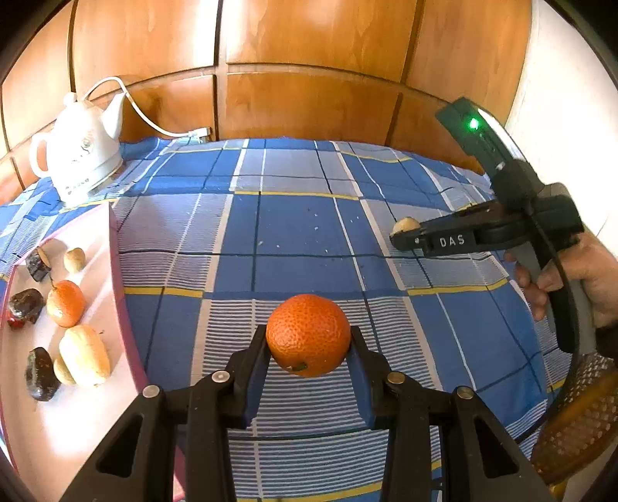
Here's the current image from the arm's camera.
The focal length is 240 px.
From where the picture was taken, the tangerine near (306,335) is about 9.6 cm away.
Of the blue checked cloth near (293,231) and the pink tray near (115,278), the more distant from the viewpoint is the blue checked cloth.
The real width of the tangerine near (306,335) is roughly 3.8 cm.
